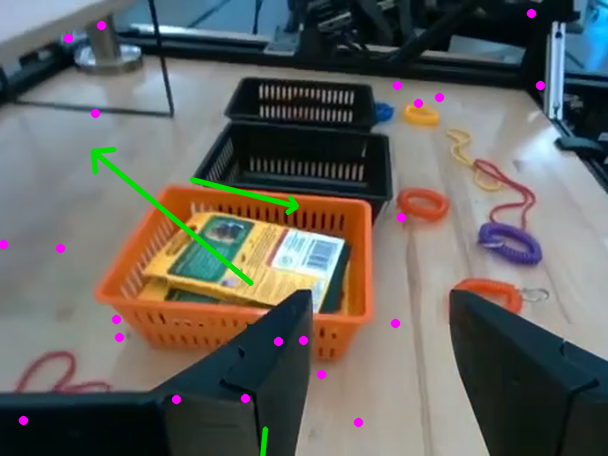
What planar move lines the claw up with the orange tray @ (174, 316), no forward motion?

103 millimetres to the left, 65 millimetres down.

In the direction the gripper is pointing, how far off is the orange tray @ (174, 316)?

100 millimetres.

